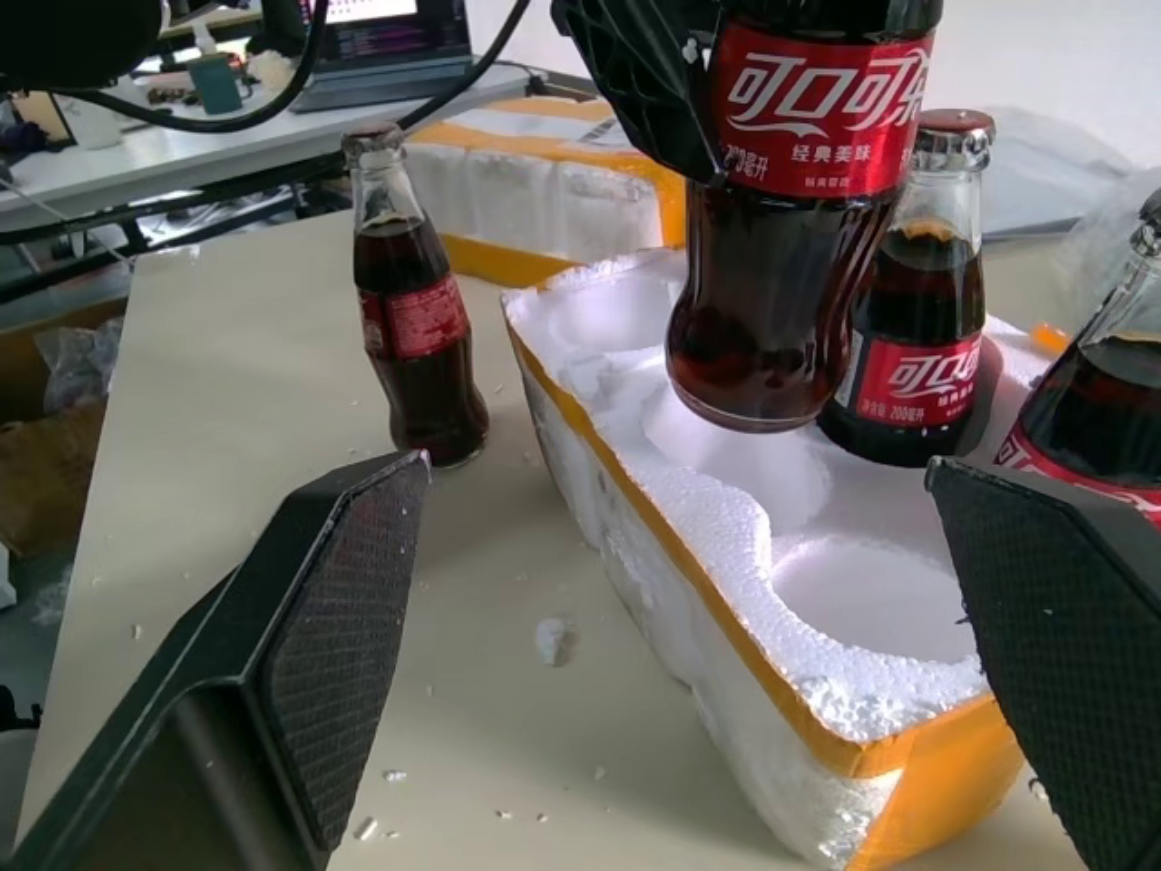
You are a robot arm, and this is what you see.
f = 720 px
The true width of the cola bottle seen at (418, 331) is 4.7 centimetres.
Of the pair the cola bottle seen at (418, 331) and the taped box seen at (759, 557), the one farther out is the cola bottle.
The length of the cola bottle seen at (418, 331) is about 16.6 centimetres.
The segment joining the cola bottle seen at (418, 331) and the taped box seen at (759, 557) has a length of 21.0 centimetres.
